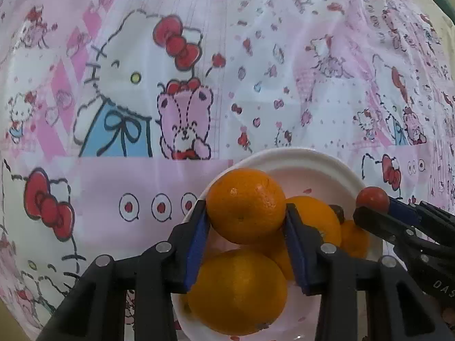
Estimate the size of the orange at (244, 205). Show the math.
True span: about 3.9 cm
Edge pixels: (208, 215), (285, 196)
Span in pixels = sqrt((285 - 208)^2 + (215 - 196)^2) = 79 px
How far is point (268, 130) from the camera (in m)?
0.17
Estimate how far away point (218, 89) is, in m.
0.15
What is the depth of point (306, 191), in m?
0.17
